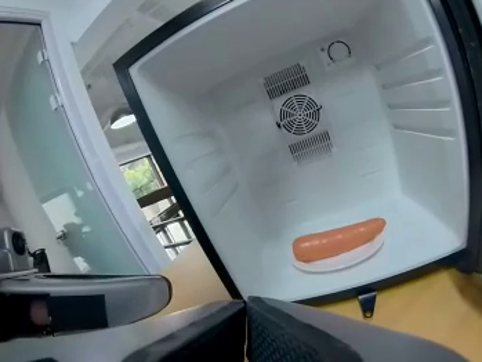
The span of the round fan vent near x=297, y=115 from edge to edge is 8.7 cm.
Going straight from the reddish-orange sausage near x=337, y=248 to the round fan vent near x=297, y=115 covers 28.6 cm.
